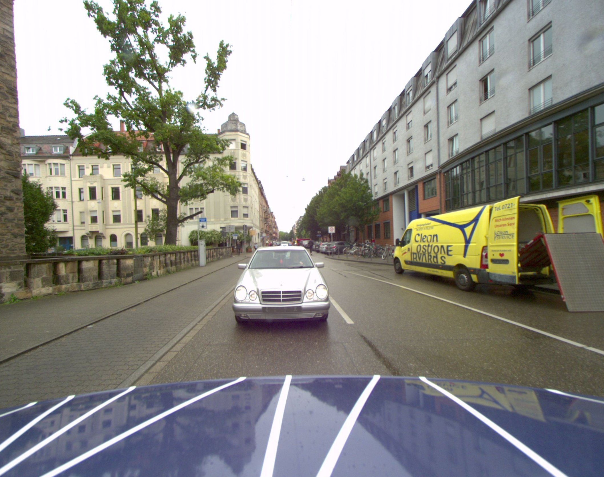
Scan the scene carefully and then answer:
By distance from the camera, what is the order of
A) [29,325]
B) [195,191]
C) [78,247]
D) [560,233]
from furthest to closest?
[78,247], [195,191], [560,233], [29,325]

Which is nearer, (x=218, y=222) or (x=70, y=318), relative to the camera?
(x=70, y=318)

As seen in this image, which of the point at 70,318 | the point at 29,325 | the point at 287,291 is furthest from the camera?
the point at 70,318

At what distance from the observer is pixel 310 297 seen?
439cm

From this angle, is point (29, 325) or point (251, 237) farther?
point (251, 237)

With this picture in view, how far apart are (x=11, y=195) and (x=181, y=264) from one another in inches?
281

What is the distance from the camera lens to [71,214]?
38.6 meters

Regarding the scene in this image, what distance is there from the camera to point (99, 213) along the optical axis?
125ft

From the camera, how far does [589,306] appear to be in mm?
5565

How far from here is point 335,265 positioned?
17.5 metres

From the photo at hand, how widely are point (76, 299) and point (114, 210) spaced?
129ft

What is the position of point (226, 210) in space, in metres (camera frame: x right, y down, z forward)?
(-11.73, -4.33, 39.79)

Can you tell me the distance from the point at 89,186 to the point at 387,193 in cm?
4397

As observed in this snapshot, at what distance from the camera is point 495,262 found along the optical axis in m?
6.71

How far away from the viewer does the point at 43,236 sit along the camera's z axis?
12662 mm

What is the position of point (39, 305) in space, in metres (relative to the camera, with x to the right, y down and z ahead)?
(-7.15, 1.81, 6.69)

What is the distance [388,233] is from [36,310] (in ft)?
117

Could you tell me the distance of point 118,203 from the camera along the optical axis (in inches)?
1540

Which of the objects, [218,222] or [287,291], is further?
[218,222]

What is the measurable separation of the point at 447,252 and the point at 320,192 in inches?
2076

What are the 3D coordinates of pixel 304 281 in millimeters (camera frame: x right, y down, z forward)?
(36, 825, 4938)

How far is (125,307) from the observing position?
653 centimetres

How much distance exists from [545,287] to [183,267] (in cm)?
1504
